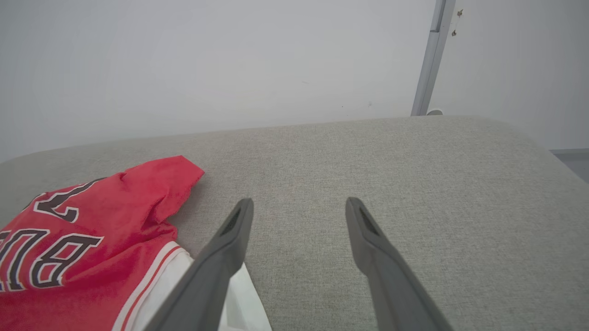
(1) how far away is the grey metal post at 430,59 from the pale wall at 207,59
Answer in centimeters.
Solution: Roughly 51.5 centimeters in a straight line.
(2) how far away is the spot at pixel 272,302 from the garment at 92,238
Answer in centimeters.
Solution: Roughly 17.2 centimeters in a straight line.
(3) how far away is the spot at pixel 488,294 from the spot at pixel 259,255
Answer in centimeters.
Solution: Roughly 19.3 centimeters in a straight line.
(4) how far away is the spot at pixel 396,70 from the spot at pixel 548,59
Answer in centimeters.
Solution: Roughly 41.1 centimeters in a straight line.
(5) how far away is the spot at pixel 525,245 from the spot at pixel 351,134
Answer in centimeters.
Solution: Roughly 24.0 centimeters in a straight line.
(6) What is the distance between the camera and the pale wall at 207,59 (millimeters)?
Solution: About 494 millimeters.
